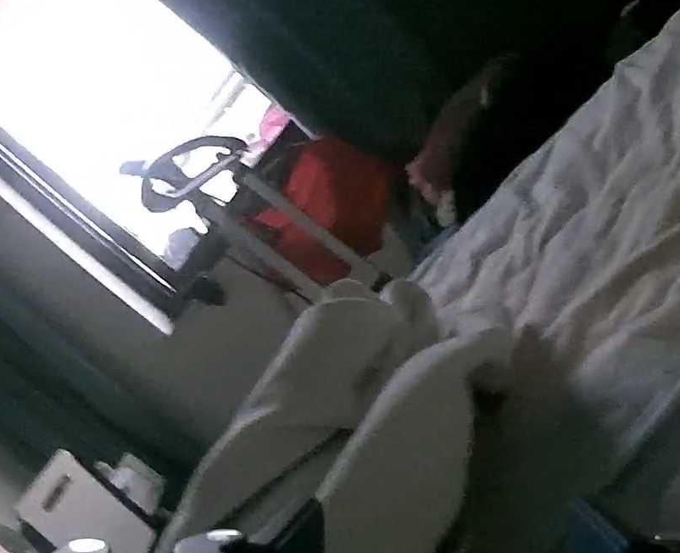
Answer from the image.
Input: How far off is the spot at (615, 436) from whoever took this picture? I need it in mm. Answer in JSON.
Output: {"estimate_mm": 265}
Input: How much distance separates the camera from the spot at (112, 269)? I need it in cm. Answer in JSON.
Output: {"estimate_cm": 205.2}
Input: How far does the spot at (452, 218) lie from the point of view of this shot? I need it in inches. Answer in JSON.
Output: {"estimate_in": 53.9}
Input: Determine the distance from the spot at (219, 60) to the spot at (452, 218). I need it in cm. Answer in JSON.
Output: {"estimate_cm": 96.1}
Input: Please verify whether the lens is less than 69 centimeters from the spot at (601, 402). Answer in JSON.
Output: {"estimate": true}
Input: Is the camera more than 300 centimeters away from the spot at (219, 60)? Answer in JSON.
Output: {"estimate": false}
